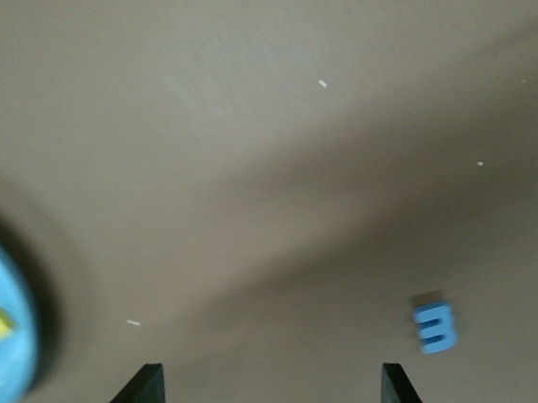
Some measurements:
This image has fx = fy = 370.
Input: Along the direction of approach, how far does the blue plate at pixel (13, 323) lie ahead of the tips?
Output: 3.9 inches
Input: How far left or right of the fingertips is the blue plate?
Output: left: 7.6 inches
